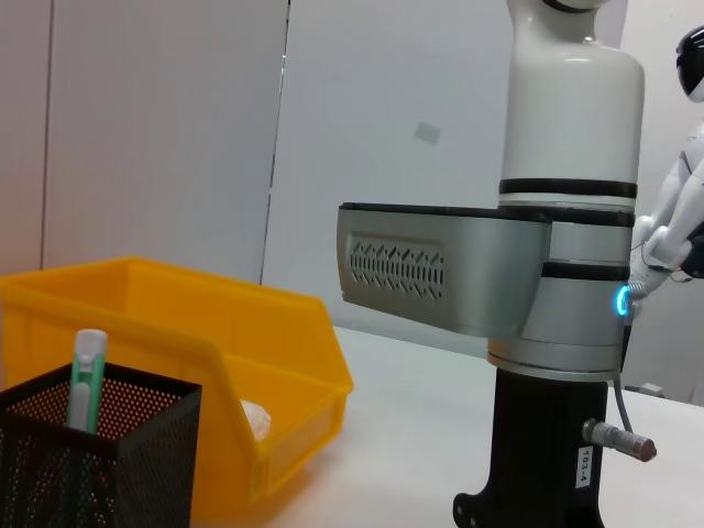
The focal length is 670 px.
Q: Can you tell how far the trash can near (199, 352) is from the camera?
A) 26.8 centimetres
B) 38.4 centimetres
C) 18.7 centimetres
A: B
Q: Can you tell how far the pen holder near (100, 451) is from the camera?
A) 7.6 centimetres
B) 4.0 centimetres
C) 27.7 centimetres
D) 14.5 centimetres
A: C
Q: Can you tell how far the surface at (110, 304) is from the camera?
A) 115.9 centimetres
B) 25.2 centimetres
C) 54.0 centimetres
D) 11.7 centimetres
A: C
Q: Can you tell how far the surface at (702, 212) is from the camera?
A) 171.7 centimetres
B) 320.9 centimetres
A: A
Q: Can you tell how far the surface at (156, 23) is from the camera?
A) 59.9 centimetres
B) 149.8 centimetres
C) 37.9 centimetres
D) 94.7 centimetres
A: A
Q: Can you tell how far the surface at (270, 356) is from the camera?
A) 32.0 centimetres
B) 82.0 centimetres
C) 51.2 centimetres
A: C
